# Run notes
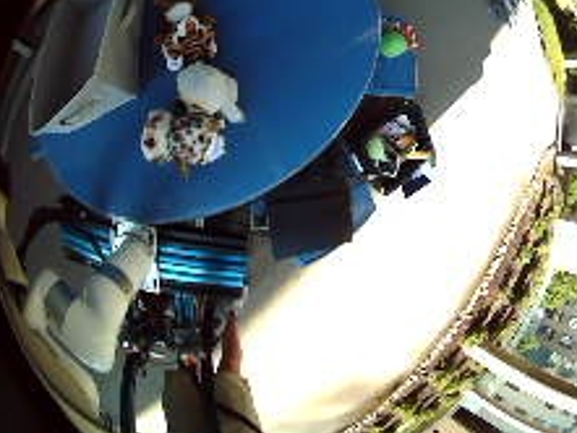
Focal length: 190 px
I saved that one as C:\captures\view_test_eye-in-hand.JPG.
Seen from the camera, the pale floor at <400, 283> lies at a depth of 5.7 ft.
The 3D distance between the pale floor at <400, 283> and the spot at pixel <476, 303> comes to 9.6 ft.
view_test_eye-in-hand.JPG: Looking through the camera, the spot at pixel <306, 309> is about 4.9 ft away.
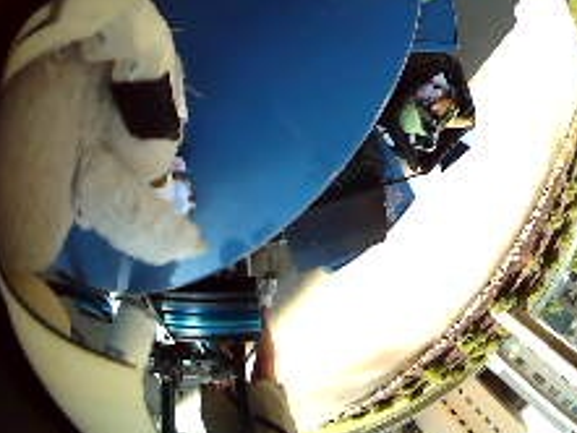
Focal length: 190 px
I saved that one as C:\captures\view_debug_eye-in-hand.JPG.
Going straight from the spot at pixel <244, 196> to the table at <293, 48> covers 0.6 ft.
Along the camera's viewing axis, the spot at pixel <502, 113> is 3.1 ft out.
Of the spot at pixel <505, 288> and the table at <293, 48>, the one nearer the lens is the table at <293, 48>.
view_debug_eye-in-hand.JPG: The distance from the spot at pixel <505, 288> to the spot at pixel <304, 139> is 17.1 ft.
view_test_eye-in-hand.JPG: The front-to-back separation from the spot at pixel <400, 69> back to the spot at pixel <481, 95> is 2.2 ft.
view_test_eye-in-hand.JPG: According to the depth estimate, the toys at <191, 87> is 0.8 ft from the camera.
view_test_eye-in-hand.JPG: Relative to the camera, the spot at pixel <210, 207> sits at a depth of 1.4 ft.
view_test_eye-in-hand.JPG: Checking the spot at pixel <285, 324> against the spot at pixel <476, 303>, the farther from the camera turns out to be the spot at pixel <476, 303>.
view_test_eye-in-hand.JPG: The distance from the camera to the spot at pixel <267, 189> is 1.4 ft.
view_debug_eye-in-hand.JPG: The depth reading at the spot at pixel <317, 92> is 0.7 ft.
